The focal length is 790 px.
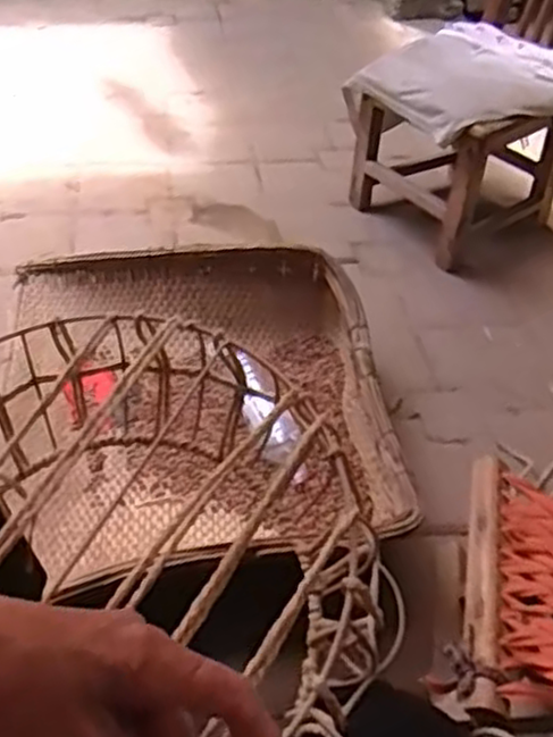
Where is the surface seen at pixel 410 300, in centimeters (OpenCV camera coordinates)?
(25.3, -13.5, 150.5)

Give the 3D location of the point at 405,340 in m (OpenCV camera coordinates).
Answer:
(0.225, -0.056, 1.400)

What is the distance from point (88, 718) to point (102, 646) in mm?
23

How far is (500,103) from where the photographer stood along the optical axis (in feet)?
4.71

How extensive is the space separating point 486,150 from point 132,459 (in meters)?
0.83

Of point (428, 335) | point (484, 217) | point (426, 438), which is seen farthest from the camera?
point (484, 217)

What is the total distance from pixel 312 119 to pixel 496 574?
1660 millimetres

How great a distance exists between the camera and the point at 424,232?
1.71 meters

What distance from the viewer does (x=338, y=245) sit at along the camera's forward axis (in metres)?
1.61

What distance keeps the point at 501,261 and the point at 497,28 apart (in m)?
0.50

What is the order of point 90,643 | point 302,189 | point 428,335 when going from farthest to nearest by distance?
1. point 302,189
2. point 428,335
3. point 90,643

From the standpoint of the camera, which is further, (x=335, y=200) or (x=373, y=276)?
(x=335, y=200)

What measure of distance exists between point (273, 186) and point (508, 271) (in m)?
0.56

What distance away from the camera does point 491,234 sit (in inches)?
63.93

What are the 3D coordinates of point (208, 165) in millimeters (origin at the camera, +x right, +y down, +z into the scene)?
(-162, -491, 1837)

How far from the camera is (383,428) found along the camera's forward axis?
1.10 meters

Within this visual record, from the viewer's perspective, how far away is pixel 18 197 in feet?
5.48

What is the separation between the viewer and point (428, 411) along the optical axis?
50.46 inches

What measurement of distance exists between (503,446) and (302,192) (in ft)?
2.59

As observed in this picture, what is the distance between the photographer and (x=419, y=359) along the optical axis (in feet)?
4.49

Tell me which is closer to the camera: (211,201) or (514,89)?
(514,89)

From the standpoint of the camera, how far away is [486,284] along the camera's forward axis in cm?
156.9
